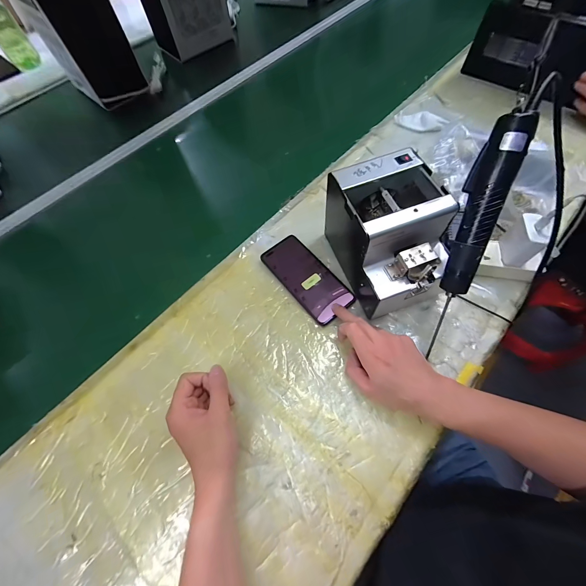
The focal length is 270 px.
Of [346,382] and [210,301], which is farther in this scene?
[210,301]

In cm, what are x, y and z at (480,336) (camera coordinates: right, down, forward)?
(27.5, 6.4, 39.3)

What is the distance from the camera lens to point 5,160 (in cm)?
74.5

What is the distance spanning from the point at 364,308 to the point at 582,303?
783 mm

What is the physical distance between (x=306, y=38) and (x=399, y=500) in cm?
110.7

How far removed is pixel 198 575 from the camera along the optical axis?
25.5 cm

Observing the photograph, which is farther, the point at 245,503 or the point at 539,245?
the point at 539,245

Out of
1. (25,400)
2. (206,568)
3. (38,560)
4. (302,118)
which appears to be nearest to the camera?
(206,568)

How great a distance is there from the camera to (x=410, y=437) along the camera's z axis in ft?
1.127

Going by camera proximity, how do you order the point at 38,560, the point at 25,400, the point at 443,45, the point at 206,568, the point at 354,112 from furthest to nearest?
the point at 443,45
the point at 354,112
the point at 25,400
the point at 38,560
the point at 206,568

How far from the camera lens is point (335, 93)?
0.849 meters

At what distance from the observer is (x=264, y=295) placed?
44.1cm

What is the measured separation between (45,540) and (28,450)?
11.1cm

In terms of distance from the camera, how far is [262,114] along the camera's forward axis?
3.131 feet

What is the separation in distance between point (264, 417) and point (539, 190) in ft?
1.967

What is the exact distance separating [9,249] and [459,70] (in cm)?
117.0

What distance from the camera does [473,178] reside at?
0.304 m

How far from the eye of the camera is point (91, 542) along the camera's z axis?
0.315 m

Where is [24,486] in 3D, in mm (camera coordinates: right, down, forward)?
(-343, 246, 342)

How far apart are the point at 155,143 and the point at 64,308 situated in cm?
49.7

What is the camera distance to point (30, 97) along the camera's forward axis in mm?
739

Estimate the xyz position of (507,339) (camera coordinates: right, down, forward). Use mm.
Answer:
(817, 177, 1018)

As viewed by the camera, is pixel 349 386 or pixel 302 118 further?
pixel 302 118
